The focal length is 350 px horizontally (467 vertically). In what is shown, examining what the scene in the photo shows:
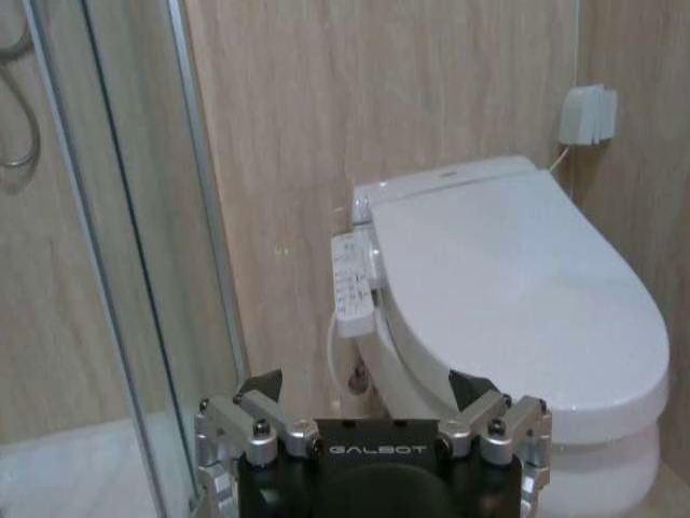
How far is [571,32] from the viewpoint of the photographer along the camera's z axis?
0.985 meters

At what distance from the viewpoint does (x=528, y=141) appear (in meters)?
1.037

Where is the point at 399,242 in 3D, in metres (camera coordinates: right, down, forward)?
(0.094, -0.033, 0.653)

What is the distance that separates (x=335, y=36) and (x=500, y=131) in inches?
20.28

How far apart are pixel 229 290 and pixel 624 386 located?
0.919 meters

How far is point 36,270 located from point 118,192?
2.020 feet

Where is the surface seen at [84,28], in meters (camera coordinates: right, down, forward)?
(-0.411, -0.276, 0.541)

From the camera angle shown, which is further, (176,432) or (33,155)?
(33,155)

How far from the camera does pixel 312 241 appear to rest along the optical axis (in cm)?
103.5

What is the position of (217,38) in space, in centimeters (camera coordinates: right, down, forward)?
(-34.4, -44.6, 91.2)

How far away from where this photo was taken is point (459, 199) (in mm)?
706

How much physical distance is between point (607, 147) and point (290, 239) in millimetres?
887

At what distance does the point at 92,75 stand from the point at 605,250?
0.840 metres

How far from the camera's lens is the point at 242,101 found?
0.946 metres

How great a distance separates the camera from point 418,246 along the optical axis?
24.95 inches

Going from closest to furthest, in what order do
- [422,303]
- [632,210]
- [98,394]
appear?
[422,303]
[632,210]
[98,394]

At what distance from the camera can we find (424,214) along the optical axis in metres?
0.692

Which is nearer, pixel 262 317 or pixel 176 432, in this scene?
pixel 176 432

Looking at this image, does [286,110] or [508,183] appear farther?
[286,110]

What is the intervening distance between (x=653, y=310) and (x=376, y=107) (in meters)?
0.719

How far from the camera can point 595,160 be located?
0.972 m

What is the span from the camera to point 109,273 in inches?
22.22

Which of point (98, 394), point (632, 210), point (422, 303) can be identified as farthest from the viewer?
point (98, 394)
